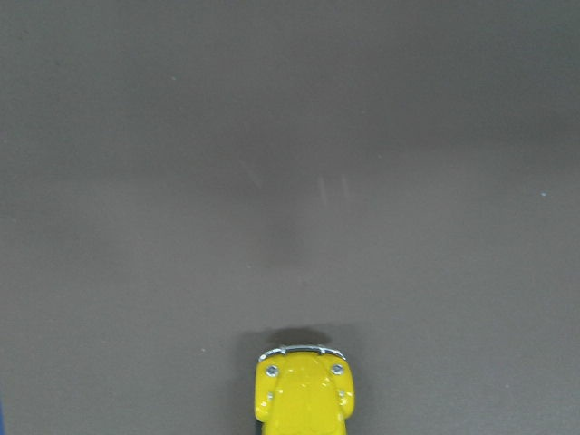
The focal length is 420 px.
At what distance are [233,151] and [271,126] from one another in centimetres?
2.3

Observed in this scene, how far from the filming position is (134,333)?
0.212 metres

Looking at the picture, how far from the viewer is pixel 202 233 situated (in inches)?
8.36

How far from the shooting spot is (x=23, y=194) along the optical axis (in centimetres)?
20.3

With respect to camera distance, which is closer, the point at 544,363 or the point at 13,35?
the point at 13,35

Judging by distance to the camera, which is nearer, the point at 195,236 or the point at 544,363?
the point at 195,236

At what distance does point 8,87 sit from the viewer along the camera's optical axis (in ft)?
0.657

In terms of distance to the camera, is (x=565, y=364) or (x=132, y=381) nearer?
(x=132, y=381)

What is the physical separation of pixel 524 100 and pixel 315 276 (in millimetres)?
145

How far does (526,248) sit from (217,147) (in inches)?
6.84

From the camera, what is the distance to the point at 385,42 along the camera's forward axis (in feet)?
0.706

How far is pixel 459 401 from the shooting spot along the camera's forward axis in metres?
0.230

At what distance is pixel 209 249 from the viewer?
21.3 cm

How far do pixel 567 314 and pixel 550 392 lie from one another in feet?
0.149

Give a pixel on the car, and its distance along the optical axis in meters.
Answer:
[304,393], 0.193 meters

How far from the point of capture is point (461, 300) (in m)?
0.227

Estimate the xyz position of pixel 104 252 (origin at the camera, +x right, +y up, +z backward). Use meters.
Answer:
(-0.092, -0.016, -0.208)

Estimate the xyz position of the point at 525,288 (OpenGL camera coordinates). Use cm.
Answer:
(12.8, -3.8, -22.9)
